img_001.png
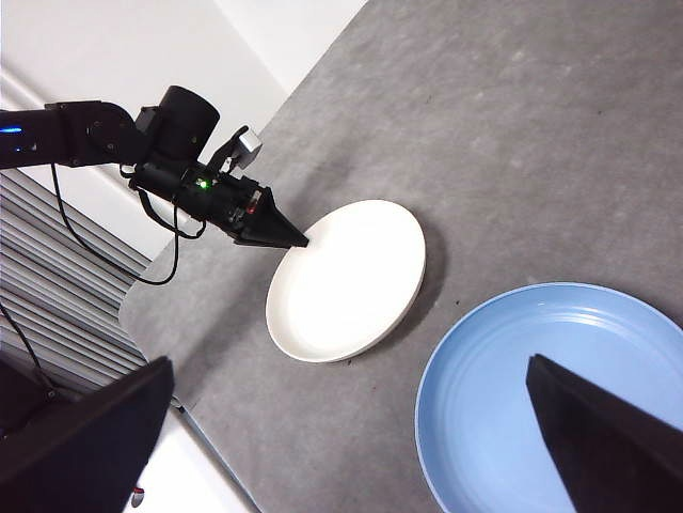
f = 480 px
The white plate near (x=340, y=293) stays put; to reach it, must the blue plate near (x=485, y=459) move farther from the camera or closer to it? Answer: farther
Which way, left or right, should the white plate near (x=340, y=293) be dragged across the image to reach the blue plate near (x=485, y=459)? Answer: right
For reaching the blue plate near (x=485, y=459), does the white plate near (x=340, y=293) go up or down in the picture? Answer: down
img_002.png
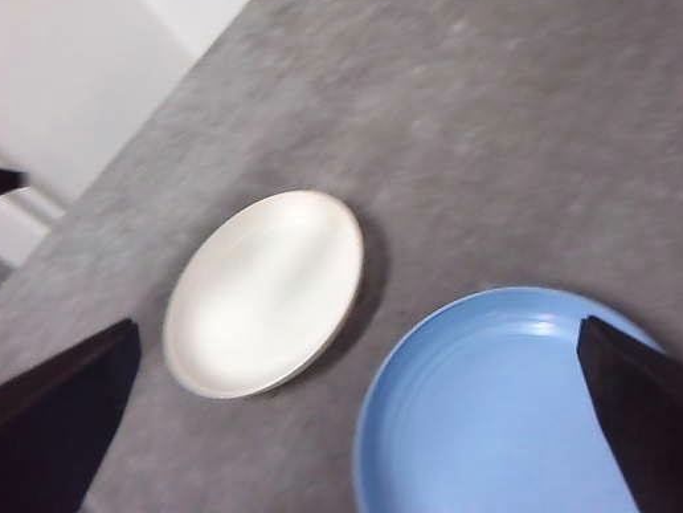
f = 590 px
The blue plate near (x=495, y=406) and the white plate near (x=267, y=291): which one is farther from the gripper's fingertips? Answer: the white plate
